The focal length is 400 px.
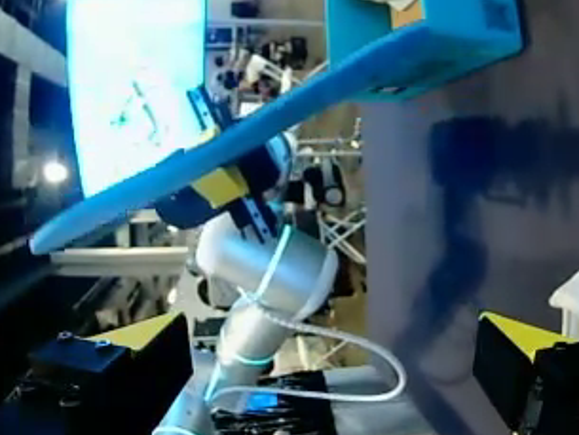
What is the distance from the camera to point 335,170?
3.644 meters

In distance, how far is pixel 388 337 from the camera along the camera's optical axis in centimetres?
89.6

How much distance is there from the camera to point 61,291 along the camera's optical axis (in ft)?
19.614

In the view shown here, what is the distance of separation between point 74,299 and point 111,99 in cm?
588.5

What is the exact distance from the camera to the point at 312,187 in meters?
3.663

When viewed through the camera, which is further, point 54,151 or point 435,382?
point 54,151

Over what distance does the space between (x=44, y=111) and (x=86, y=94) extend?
506.9 cm

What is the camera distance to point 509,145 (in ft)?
1.442

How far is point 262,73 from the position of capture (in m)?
4.010

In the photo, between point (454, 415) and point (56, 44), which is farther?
point (56, 44)

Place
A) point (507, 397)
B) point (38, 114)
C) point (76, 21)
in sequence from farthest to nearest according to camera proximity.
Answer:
point (38, 114) → point (76, 21) → point (507, 397)

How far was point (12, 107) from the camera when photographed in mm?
4790

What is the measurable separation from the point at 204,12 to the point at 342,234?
1923 millimetres

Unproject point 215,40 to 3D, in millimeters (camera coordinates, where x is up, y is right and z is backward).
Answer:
(2826, -1262, -5979)

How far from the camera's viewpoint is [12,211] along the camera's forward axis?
195.96 inches

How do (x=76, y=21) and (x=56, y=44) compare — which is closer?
(x=76, y=21)

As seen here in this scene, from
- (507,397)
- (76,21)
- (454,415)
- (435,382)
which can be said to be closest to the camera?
(507,397)

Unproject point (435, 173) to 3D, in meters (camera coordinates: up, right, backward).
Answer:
(0.071, 0.244, -0.634)

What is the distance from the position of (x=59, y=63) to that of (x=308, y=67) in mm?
4281

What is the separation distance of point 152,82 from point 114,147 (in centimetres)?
35.7

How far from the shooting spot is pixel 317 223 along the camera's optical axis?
114.47 inches

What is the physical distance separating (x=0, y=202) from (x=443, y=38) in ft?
20.462

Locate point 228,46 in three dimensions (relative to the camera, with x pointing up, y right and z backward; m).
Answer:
(2.612, -0.991, -5.751)
